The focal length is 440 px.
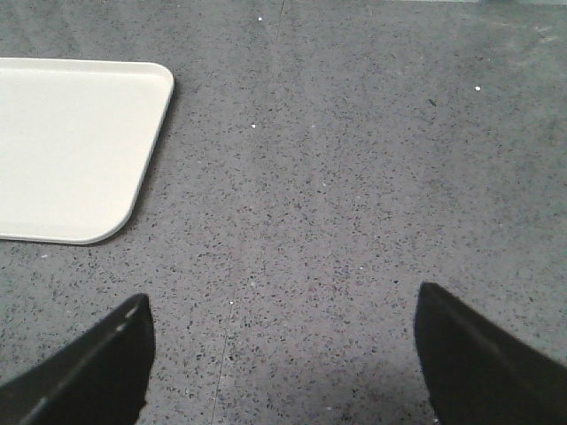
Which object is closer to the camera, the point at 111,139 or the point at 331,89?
the point at 111,139

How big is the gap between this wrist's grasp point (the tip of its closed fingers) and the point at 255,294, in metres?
0.208

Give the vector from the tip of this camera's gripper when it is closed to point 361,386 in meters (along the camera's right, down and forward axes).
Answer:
(0.049, 0.086, 0.166)

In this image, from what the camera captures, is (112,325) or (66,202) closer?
(112,325)

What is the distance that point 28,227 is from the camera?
358 millimetres

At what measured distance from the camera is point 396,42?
49.7cm

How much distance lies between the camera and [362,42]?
0.497 m

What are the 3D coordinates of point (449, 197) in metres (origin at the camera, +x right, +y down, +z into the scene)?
(0.142, -0.004, 0.368)

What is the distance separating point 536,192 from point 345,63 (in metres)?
0.229

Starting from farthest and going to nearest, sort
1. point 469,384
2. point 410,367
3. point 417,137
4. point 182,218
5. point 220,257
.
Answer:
point 417,137 > point 182,218 > point 220,257 > point 410,367 > point 469,384

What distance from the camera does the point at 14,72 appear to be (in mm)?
477

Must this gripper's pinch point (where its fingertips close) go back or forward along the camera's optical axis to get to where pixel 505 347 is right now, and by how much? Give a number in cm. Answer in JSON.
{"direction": "back", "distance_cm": 3.4}

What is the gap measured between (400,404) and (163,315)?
0.556 ft

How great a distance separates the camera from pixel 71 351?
0.281 ft

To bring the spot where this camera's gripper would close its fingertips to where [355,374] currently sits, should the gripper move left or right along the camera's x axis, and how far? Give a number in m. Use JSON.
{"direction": "right", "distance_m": 0.046}

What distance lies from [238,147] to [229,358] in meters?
0.193

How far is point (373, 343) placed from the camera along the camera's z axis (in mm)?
298

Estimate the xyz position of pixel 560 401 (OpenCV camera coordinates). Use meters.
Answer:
(0.041, 0.029, 0.065)

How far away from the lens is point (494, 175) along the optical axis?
1.247ft

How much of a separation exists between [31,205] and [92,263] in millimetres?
85

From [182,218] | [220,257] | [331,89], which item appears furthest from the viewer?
[331,89]

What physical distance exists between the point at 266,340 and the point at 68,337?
0.450 ft

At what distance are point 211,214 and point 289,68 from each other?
0.663 feet

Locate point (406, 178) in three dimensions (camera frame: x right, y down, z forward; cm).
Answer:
(10.9, -2.1, 38.0)

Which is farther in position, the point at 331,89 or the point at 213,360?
the point at 331,89

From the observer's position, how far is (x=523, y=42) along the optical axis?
1.607 ft

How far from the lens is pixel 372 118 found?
1.397ft
